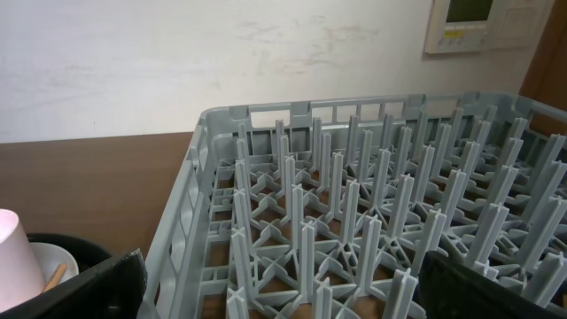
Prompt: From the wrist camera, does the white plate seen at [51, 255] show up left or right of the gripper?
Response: left

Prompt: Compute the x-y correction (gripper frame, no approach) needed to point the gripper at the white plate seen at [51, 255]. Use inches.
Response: left by 9.5 inches, down by 5.7 inches

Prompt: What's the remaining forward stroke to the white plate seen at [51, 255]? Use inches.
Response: 6.1 inches

